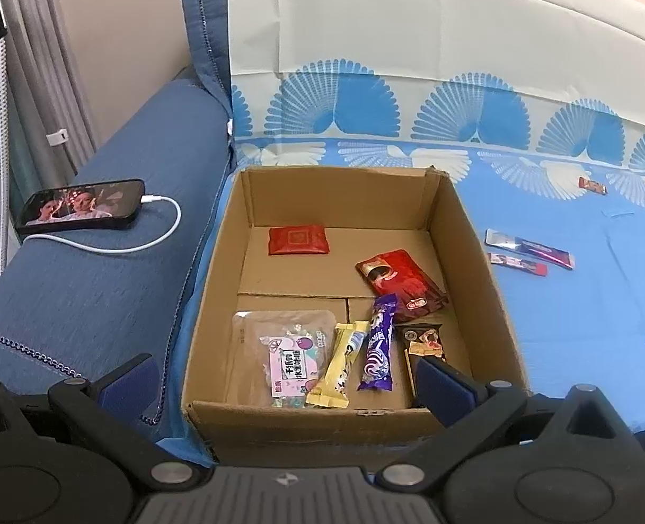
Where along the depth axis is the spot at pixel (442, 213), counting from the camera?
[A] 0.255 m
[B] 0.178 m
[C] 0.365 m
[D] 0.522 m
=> [D]
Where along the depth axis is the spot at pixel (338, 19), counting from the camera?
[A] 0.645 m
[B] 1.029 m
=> [A]
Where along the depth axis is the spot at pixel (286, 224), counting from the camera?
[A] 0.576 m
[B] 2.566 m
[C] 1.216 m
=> [A]
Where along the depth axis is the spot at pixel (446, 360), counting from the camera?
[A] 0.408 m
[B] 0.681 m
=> [A]
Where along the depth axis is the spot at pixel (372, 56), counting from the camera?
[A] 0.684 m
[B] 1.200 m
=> [A]
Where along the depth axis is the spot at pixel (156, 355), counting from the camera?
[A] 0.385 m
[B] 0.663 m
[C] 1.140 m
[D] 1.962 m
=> [A]
